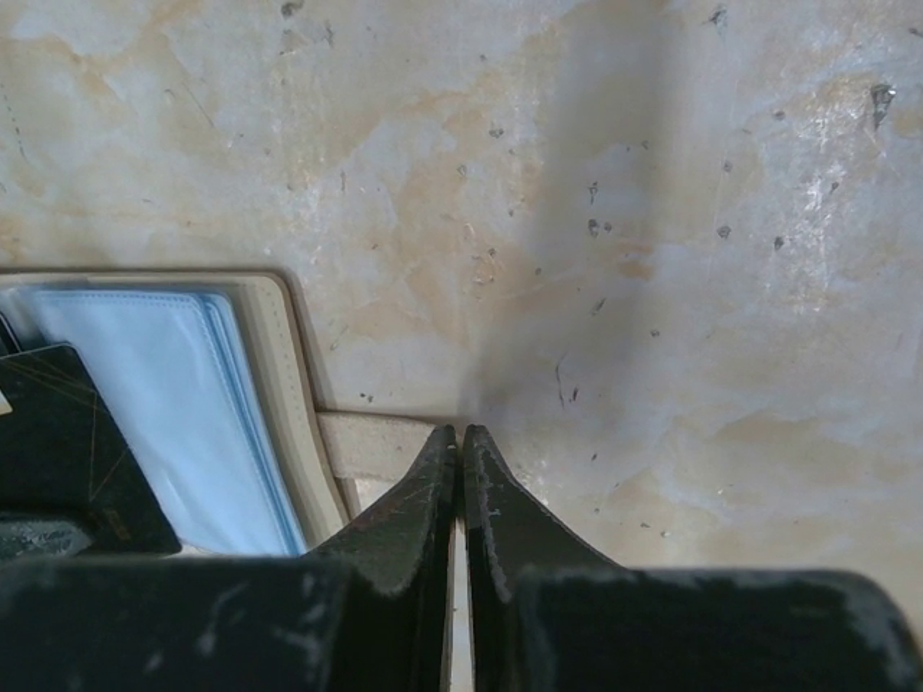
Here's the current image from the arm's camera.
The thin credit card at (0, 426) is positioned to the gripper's left.
